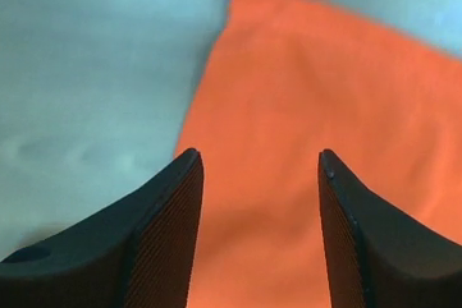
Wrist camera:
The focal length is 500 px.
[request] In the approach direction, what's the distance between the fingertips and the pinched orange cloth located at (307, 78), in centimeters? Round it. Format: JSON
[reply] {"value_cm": 6}
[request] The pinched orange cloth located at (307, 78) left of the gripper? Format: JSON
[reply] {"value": false}
